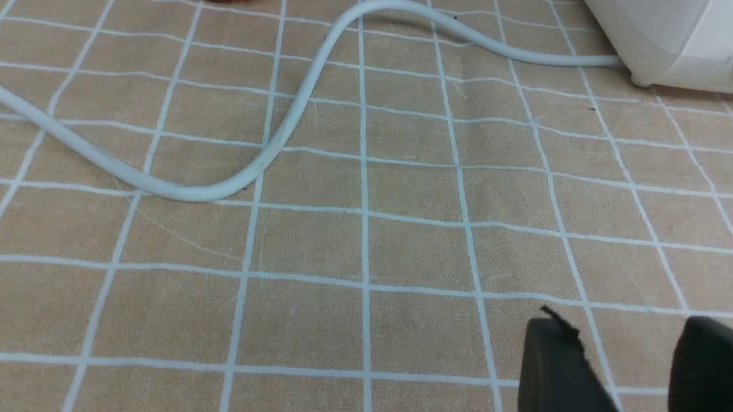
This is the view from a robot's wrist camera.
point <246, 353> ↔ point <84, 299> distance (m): 0.057
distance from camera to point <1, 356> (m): 0.192
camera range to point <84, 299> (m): 0.211
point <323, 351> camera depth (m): 0.217
